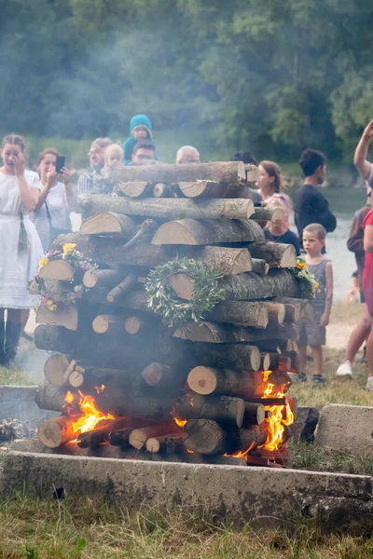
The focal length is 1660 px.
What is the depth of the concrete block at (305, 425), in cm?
1139.1
